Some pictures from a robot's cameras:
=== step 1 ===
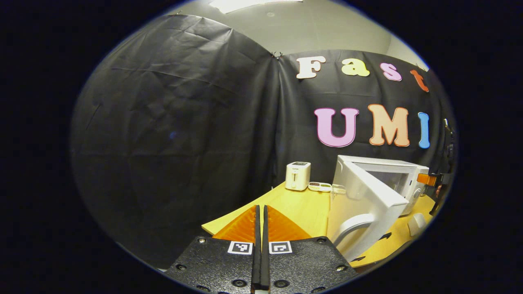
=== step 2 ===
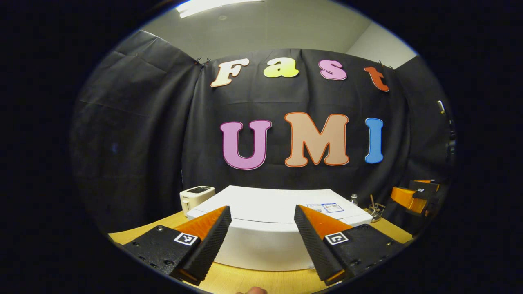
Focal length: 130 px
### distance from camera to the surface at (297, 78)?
63.3 centimetres.

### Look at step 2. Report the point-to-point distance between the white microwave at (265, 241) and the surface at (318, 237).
Just about 16.8 centimetres.

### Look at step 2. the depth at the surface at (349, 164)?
That's 55.8 centimetres.

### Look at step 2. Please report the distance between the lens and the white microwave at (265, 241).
That's 18.1 centimetres.

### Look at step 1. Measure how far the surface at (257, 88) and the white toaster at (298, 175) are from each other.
I get 70.0 centimetres.

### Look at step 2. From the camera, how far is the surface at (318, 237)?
I'd estimate 6.5 centimetres.

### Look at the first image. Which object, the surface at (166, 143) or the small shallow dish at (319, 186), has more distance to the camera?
I think the small shallow dish at (319, 186).

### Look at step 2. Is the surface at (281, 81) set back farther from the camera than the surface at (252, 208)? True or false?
True

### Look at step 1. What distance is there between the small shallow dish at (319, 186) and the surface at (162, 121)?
That's roughly 89.9 centimetres.

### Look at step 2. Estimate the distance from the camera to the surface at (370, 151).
Approximately 52.5 centimetres.

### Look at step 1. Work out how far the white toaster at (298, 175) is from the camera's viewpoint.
About 68.9 centimetres from the camera.

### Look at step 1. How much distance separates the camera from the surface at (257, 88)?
Estimated at 81.5 centimetres.

